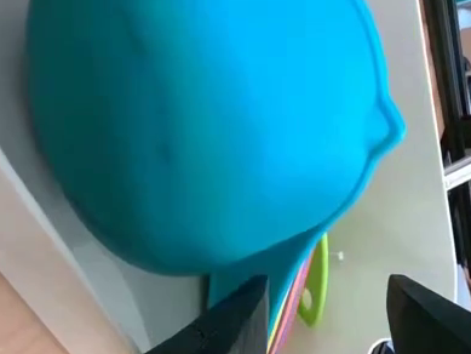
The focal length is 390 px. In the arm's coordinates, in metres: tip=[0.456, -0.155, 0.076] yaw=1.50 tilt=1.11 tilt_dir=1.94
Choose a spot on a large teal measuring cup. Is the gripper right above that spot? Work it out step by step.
Large teal measuring cup: at (202, 132)
Going straight down, the gripper lands at: (148, 277)
Error right in the image: about -0.045 m, ignoring height (the point only appears right of the landing spot because of the viewpoint)
Error up in the image: about 0.035 m
Image right, in the arm's axes = (cos(yaw), sin(yaw)) = (cos(1.50), sin(1.50)) = (0.071, 0.997)
Image up, in the arm's axes = (-sin(yaw), cos(yaw)) = (-0.997, 0.071)
Move = error right * image right + error up * image up = -0.045 * (0.071, 0.997) + 0.035 * (-0.997, 0.071) = (-0.038, -0.042) m
Goal = tip + move = (0.456, -0.155) + (-0.038, -0.042) = (0.418, -0.197) m
Length of the move = sqrt((-0.038)^2 + (-0.042)^2) = 0.057 m
Lined up (within 0.02 m)? 0.057 >= 0.02, so no
